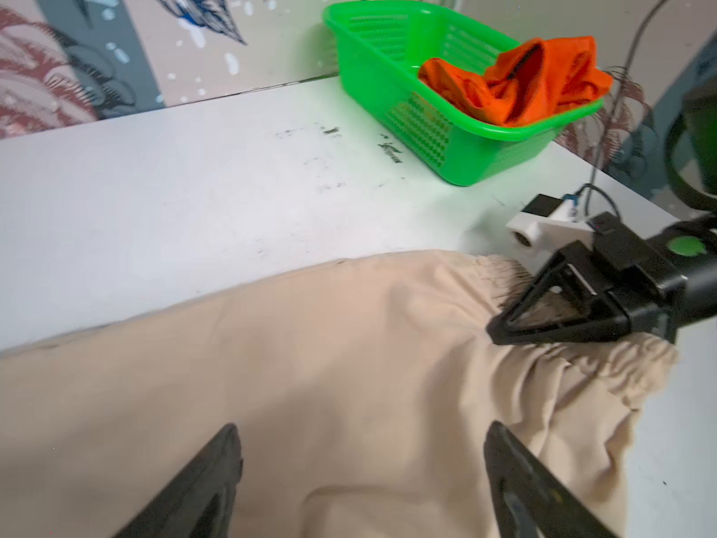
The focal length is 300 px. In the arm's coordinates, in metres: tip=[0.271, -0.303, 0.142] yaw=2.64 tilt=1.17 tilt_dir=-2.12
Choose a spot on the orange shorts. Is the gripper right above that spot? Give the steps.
Orange shorts: pixel (513, 84)
Going straight down, the gripper lands at: (333, 484)
Offset right in the image: about 0.173 m
Offset up in the image: about 0.330 m
Image right, in the arm's axes = (cos(yaw), sin(yaw)) = (cos(2.64), sin(2.64)) = (-0.877, 0.481)
Image up, in the arm's axes = (-sin(yaw), cos(yaw)) = (-0.481, -0.877)
Move = offset right * image right + offset up * image up = 0.173 * (-0.877, 0.481) + 0.330 * (-0.481, -0.877) = (-0.310, -0.206) m
New position = tip + move = (0.271, -0.303) + (-0.310, -0.206) = (-0.039, -0.509) m
Distance to move = sqrt((-0.310)^2 + (-0.206)^2) = 0.372 m
Lined up (within 0.02 m)? 0.372 >= 0.02, so no
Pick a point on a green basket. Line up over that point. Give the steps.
Green basket: pixel (378, 57)
Going straight down, the gripper lands at: (333, 484)
Offset right in the image: about 0.030 m
Offset up in the image: about 0.402 m
Image right, in the arm's axes = (cos(yaw), sin(yaw)) = (cos(2.64), sin(2.64)) = (-0.877, 0.481)
Image up, in the arm's axes = (-sin(yaw), cos(yaw)) = (-0.481, -0.877)
Move = offset right * image right + offset up * image up = 0.030 * (-0.877, 0.481) + 0.402 * (-0.481, -0.877) = (-0.220, -0.338) m
New position = tip + move = (0.271, -0.303) + (-0.220, -0.338) = (0.051, -0.641) m
Distance to move = sqrt((-0.220)^2 + (-0.338)^2) = 0.403 m
Lined up to begin with (within 0.02 m)? 0.403 >= 0.02, so no
